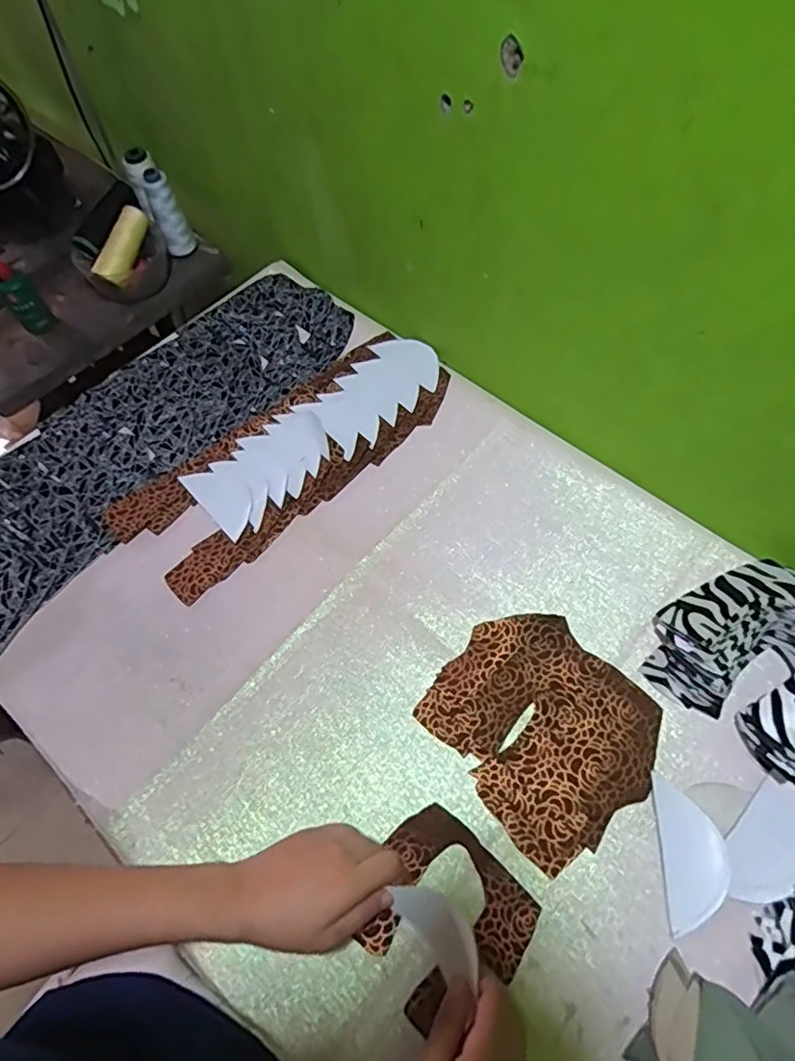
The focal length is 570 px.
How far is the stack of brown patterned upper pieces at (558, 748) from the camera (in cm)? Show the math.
Opposite edges: (473, 628), (645, 800)
Physical span ≈ 21.4 cm
Span in pixels = √((645 - 473)² + (800 - 628)²) = 243 px
Depth = focal length × physical span / span in pixels = 570 × 21.4 / 243 = 50.2 cm
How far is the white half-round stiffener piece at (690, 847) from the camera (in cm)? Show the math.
Opposite edges: (658, 775), (680, 938)
Physical span ≈ 13.1 cm
Span in pixels = √((680 - 658)² + (938 - 775)²) = 164 px
Depth = focal length × physical span / span in pixels = 570 × 13.1 / 164 = 45.5 cm
